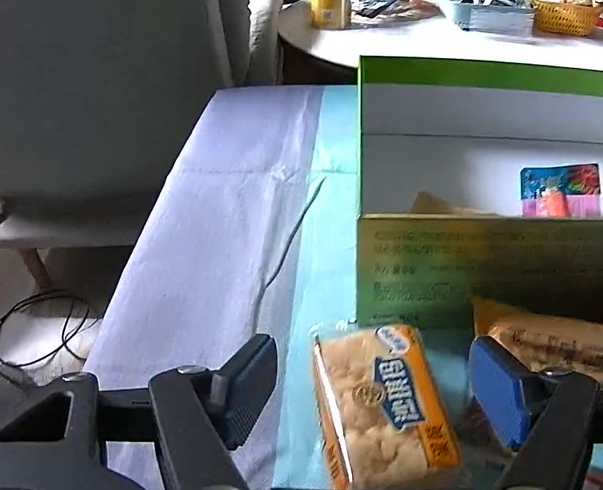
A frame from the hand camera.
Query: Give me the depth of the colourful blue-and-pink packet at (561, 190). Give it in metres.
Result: 0.313 m.
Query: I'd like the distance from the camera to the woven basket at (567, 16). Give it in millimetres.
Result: 937 mm.
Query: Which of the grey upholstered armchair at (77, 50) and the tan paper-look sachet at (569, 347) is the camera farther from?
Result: The grey upholstered armchair.
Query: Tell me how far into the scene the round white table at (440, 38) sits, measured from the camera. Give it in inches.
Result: 36.0 in.
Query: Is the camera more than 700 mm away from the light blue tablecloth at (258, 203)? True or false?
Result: False.
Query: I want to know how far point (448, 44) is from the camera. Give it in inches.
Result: 34.8 in.
